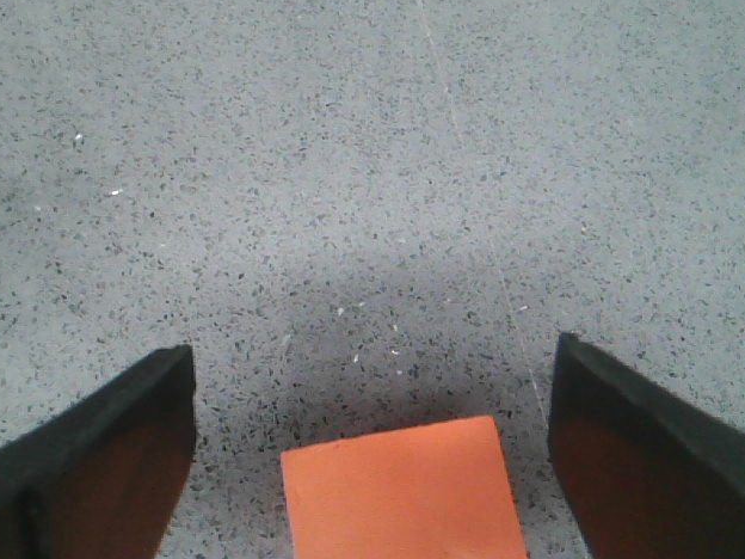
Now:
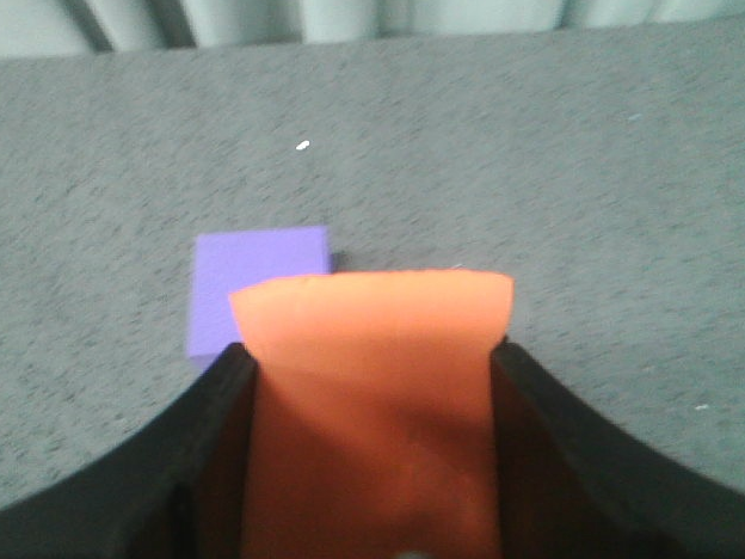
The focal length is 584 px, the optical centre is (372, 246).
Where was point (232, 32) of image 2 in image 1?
out of view
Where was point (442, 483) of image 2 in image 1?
out of view
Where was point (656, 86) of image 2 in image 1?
out of view
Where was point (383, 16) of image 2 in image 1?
out of view
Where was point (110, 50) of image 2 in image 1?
out of view
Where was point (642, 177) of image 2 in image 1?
[367, 71]
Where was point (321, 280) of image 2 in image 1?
moved
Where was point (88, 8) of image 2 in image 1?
out of view
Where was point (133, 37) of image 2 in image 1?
out of view
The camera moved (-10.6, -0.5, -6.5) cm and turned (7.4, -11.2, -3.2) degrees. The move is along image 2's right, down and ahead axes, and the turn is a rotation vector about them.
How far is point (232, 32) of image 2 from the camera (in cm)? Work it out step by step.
In image 1: out of view, so can't triangulate
Depth by eye ≈ 44.2 cm
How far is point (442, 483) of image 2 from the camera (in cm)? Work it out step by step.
In image 1: out of view, so can't triangulate
Depth by eye ≈ 10.6 cm
